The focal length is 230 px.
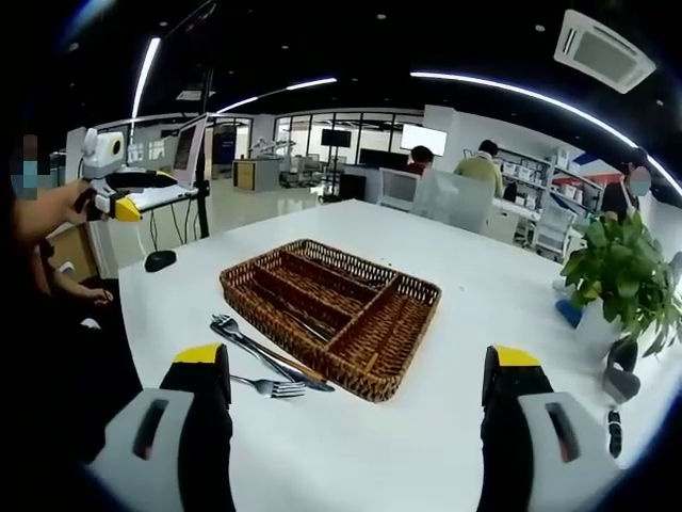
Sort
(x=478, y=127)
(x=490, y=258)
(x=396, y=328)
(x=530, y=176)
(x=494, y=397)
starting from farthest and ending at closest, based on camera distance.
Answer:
(x=478, y=127), (x=530, y=176), (x=490, y=258), (x=396, y=328), (x=494, y=397)

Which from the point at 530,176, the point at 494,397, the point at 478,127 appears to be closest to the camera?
the point at 494,397

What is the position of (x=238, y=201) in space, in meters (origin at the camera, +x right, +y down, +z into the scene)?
(-2.385, -0.988, 4.177)

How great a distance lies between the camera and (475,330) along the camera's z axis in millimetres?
397

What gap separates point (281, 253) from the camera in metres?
0.497

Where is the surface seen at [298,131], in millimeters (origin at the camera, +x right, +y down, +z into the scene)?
(-1526, -3306, 5631)

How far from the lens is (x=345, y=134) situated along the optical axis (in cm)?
419.2

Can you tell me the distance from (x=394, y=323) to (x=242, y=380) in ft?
0.872

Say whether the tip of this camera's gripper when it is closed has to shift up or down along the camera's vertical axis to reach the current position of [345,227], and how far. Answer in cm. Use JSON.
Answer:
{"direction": "up", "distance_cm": 13.3}

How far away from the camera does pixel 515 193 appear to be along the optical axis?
387.1 cm

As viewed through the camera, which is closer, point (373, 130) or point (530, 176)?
point (530, 176)

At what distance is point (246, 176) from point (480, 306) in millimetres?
5491

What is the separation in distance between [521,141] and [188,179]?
18.928 ft

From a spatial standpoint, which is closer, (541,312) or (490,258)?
(541,312)

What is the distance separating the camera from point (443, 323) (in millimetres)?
411

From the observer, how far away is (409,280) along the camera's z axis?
0.448m

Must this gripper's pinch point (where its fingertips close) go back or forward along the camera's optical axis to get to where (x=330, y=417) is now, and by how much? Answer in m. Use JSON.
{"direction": "forward", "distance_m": 0.081}

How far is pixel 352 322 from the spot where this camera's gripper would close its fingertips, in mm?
191

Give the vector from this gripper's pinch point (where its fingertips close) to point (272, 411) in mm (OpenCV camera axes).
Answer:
(-106, 136, 74)

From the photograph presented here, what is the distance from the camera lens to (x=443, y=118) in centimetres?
430.5

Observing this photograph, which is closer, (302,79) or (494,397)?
(494,397)

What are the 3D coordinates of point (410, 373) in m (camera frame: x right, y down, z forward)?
(0.085, 0.185, 0.287)

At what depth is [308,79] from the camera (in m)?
3.820

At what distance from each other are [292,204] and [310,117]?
9.740ft

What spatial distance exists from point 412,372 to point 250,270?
1.182 ft

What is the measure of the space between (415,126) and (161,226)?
4226 mm

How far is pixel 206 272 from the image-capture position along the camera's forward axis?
17.82 inches
